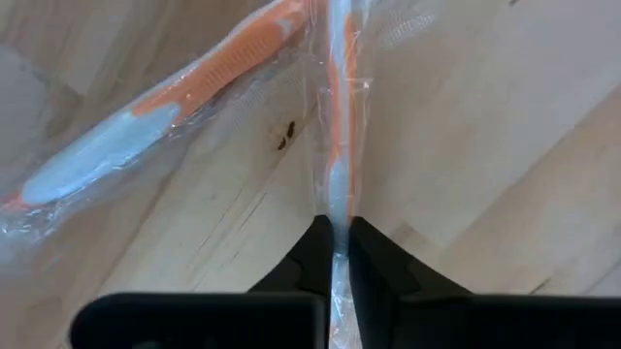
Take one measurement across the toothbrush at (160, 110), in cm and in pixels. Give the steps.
Real span ≈ 1.2 cm
Opposite edges: (147, 91), (172, 126)
Span in the image = √((172 - 147)² + (126 - 91)²) = 43 px
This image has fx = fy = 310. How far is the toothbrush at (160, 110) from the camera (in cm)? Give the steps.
Depth = focal length × real span / span in the image = 310 × 1.2 / 43 = 8.7 cm
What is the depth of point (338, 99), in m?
0.089
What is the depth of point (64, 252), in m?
0.108
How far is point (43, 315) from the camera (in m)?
0.119
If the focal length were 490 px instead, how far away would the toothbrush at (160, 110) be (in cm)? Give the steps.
Depth = focal length × real span / span in the image = 490 × 1.2 / 43 = 13.7 cm
